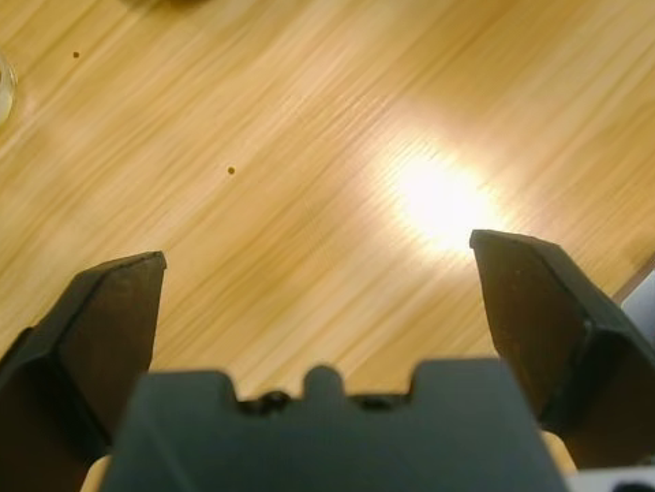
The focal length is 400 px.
[request] Estimate the true distance between point x=556, y=10 and point x=610, y=183. A rough figure will do.
[reply] 0.11 m
[request] How far is point x=138, y=137 from point x=285, y=142? A rough figure will do.
[reply] 0.08 m
[request] Find the distance between point x=377, y=204 and point x=505, y=25. A rough figure will do.
[reply] 0.12 m
